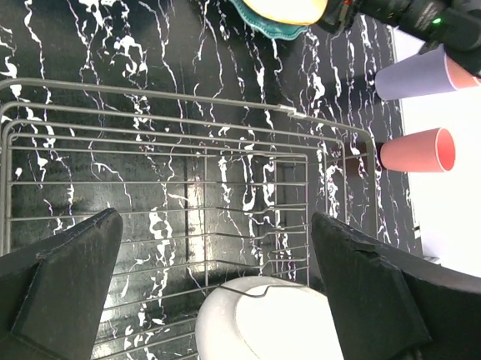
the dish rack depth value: 408 mm
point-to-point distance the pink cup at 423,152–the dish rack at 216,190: 379 mm
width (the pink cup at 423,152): 69 mm
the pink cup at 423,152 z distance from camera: 544 mm
